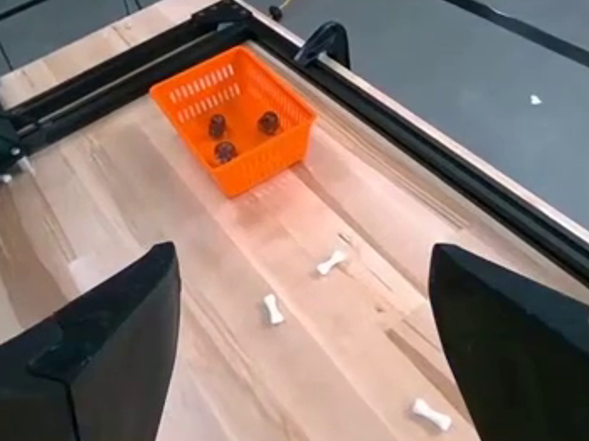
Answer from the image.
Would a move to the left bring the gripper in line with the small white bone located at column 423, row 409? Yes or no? no
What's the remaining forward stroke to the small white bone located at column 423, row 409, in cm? 18.8 cm
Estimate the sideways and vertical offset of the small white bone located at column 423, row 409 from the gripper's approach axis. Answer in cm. right: 9.6 cm, then down: 21.9 cm
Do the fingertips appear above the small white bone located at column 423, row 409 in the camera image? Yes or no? yes
